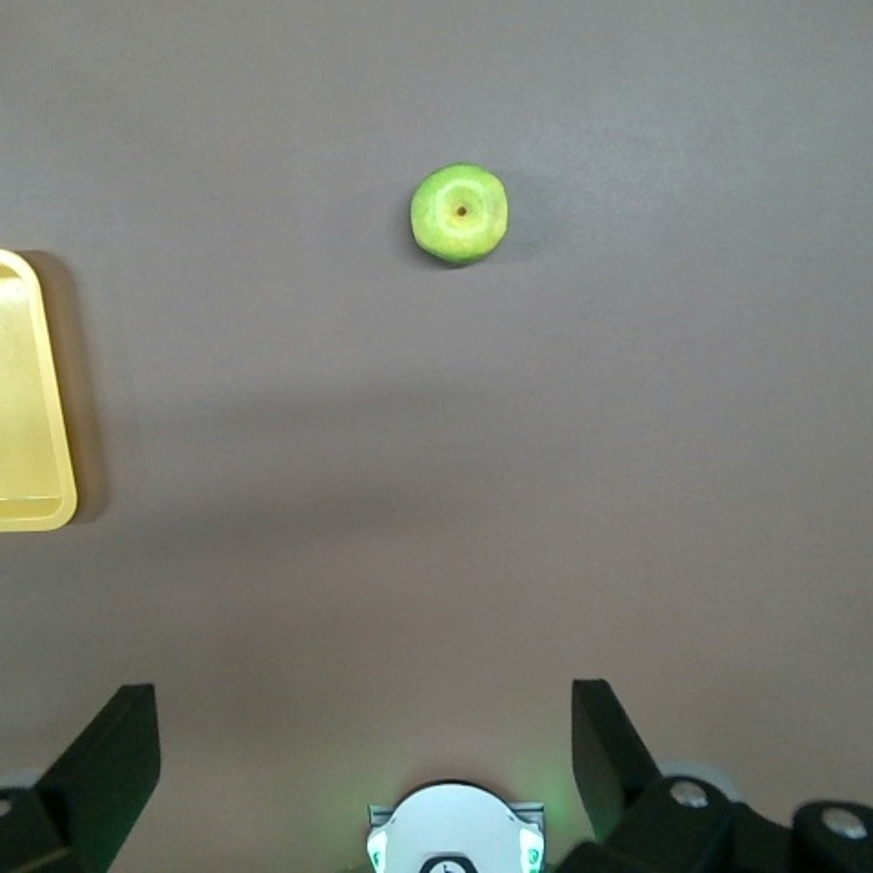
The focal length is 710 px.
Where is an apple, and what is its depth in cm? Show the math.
Location: (462, 200)
Opposite edges: (459, 164), (459, 262)
Span in pixels = 262 - 164 = 98 px
Actual span ~ 7.5 cm
Depth = focal length * actual span / span in pixels = 710 * 7.5 / 98 = 54.3 cm
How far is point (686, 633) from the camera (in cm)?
67.9
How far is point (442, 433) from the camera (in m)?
0.652
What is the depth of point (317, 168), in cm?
60.5
